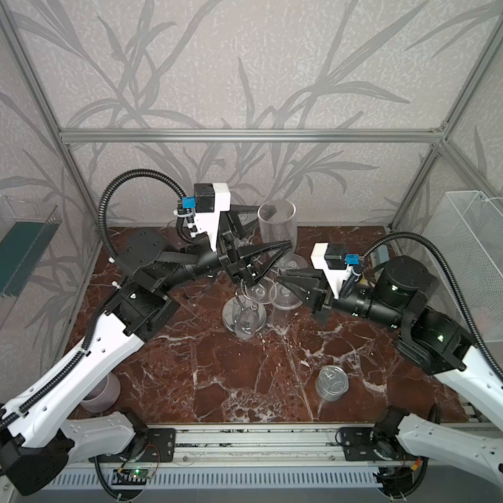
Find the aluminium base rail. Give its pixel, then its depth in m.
(246, 458), 0.742 m
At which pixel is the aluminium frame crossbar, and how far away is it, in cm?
(66, 136), 95.9 cm
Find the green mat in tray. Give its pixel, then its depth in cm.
(15, 257), 65.4 cm
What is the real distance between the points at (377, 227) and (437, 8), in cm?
70.4
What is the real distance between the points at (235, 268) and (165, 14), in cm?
69.7
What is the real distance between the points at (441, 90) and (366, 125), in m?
0.208
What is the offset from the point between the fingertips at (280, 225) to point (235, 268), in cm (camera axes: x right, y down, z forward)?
-6.8, 6.3, -3.5
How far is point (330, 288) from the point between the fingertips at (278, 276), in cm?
10.4
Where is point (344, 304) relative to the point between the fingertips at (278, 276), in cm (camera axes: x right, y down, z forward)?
9.8, 4.1, -5.9
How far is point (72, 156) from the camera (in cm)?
101.4
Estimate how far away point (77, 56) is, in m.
0.812
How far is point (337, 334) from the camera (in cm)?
94.4
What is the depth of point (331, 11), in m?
0.747
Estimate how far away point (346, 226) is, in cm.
125.0
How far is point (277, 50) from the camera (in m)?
0.808
